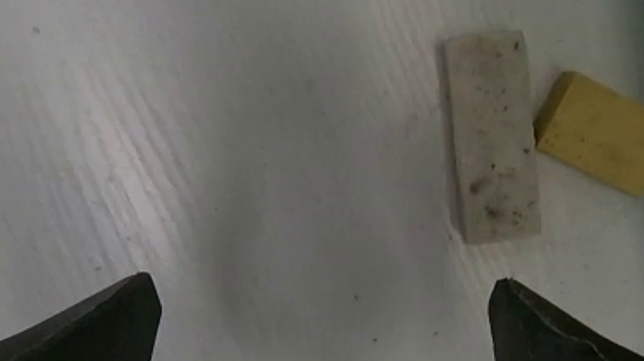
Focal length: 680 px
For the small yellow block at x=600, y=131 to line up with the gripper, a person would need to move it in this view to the left.
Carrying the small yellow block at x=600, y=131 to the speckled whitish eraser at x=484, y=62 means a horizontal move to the left in the frame.
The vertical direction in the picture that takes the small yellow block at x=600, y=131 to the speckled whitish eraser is up.
